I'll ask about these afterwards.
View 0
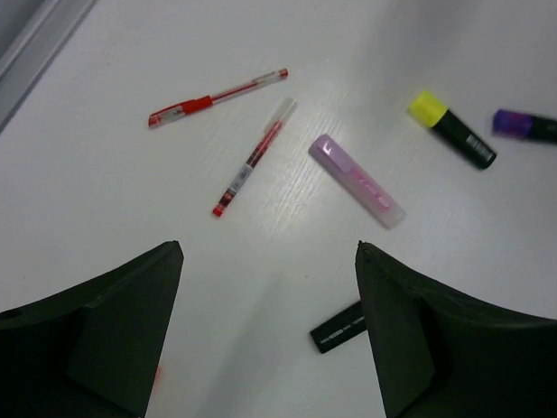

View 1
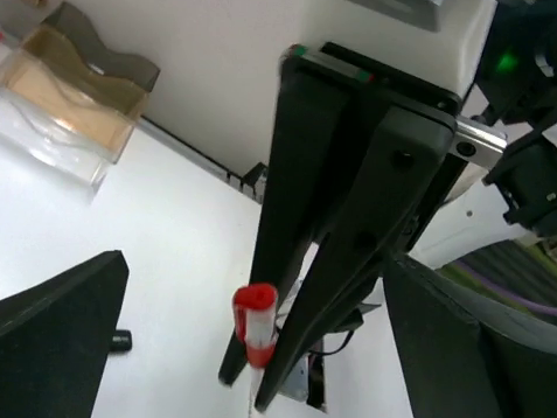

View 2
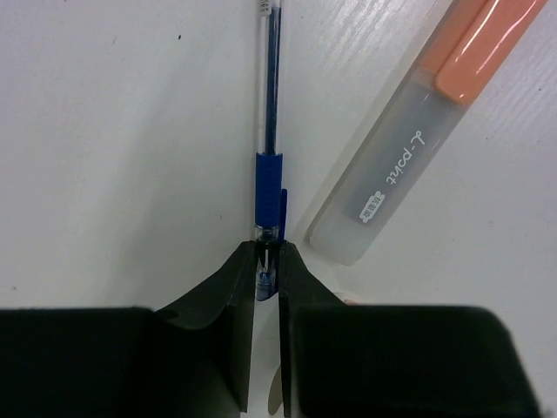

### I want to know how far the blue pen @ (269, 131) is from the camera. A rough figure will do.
13 centimetres

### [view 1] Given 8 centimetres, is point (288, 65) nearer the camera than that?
no

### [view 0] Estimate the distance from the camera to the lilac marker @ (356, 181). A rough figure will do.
35 centimetres

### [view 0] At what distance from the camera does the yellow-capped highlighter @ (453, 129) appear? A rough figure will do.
36 centimetres

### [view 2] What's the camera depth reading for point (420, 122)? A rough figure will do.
13 centimetres

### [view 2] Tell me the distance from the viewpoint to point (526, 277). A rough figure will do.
15 centimetres

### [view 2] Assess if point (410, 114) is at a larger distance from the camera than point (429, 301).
no

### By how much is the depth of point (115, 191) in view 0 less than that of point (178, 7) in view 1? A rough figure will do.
31 centimetres

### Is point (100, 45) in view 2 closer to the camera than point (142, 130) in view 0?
yes

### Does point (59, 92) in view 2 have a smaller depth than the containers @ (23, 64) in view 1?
yes

